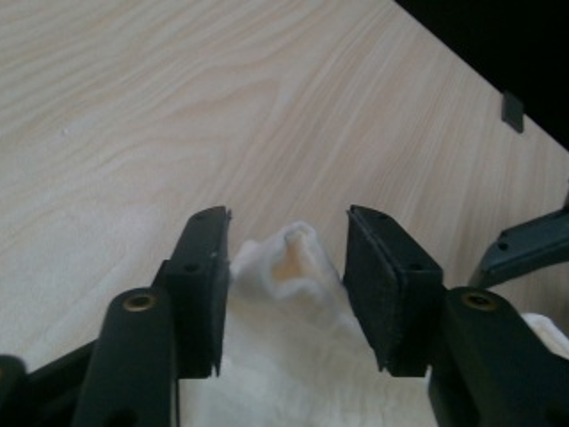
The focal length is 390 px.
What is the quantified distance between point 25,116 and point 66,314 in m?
0.076

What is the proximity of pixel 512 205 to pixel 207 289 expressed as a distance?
259 mm

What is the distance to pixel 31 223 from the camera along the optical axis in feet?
0.388

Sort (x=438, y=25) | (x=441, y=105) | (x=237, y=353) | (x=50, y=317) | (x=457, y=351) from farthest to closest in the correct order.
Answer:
1. (x=438, y=25)
2. (x=441, y=105)
3. (x=237, y=353)
4. (x=50, y=317)
5. (x=457, y=351)

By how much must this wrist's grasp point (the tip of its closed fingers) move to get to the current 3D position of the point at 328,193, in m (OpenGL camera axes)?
(0.021, 0.016, -0.077)

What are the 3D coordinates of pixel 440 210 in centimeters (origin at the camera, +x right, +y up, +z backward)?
(8.8, 0.1, -22.7)

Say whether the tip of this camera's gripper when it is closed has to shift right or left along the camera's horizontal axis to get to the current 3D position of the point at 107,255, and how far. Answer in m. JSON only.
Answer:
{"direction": "left", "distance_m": 0.060}

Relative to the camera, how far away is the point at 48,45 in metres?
0.151

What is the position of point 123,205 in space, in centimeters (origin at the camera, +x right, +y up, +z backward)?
(-5.9, 0.3, -13.6)

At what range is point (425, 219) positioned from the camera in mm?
216

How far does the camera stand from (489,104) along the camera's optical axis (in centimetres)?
32.7

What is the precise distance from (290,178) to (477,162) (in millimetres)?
158

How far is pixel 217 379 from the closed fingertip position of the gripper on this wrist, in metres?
0.055

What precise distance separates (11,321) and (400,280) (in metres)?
0.107

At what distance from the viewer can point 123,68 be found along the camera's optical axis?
0.539 ft

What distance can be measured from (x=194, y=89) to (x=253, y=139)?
0.120 ft

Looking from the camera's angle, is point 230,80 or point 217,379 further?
point 230,80

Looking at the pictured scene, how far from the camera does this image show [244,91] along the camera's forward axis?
195mm

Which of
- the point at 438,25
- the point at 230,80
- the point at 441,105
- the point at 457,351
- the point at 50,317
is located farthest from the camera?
the point at 438,25

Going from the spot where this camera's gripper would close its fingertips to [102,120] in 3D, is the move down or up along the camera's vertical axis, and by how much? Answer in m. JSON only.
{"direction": "up", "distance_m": 0.044}

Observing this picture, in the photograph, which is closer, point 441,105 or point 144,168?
point 144,168

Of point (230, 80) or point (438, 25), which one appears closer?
point (230, 80)

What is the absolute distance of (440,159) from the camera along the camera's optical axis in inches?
9.93

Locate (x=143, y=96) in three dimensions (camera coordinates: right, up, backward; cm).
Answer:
(-6.2, 5.1, -16.2)

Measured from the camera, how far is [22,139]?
12.9 centimetres

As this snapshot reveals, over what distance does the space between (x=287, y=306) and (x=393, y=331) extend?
7.7 cm

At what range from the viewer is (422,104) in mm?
275
